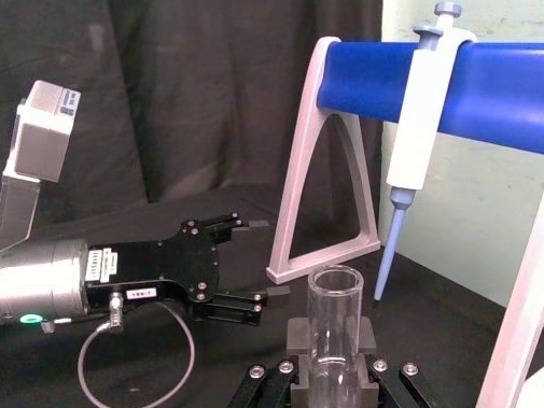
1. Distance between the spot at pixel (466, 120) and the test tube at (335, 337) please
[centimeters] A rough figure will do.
23 cm
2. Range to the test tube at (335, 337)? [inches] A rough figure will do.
6 in
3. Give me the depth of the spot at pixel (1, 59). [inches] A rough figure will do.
24 in
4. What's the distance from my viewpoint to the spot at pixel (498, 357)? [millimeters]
277 mm
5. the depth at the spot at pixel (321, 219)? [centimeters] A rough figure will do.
69 cm
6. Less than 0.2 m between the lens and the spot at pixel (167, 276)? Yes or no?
No
